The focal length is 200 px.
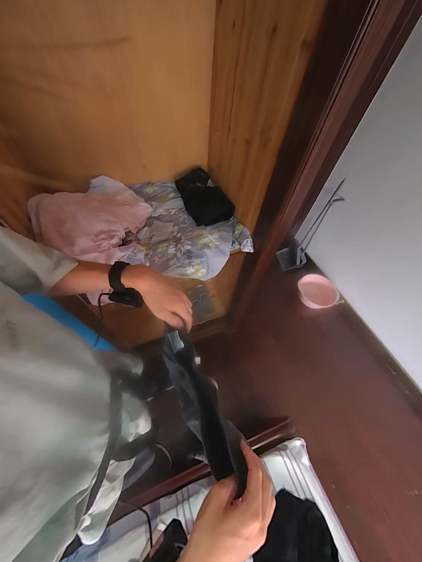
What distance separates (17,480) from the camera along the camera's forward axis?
21.3 centimetres

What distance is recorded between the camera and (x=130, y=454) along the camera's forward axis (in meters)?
0.426

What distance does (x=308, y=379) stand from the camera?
4.762 feet

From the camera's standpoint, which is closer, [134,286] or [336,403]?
[134,286]

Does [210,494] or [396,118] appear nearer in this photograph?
[210,494]

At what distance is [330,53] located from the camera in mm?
429

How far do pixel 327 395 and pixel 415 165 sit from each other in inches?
60.42

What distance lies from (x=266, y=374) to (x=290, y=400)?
215 millimetres

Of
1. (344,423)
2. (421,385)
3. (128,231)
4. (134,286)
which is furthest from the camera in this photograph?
(421,385)

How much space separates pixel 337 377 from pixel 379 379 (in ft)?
0.790

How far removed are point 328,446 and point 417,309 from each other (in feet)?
4.067

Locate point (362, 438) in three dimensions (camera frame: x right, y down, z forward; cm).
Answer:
(91.3, 95.3, 121.5)

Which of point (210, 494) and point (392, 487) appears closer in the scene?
point (210, 494)

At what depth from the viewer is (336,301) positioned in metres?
1.607

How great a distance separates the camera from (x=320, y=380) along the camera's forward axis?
144.3 cm

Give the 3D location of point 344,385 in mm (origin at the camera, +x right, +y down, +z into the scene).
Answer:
(928, 729, 1397)

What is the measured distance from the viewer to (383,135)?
1133mm

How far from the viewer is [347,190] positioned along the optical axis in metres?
1.384

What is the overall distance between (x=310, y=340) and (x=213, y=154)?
1490 mm

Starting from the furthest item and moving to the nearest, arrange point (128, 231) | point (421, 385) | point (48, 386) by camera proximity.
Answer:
point (421, 385), point (128, 231), point (48, 386)

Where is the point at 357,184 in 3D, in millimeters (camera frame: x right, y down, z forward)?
(969, -641, 1331)

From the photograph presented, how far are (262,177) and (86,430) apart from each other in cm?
92.1

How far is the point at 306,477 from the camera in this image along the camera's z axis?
821 millimetres
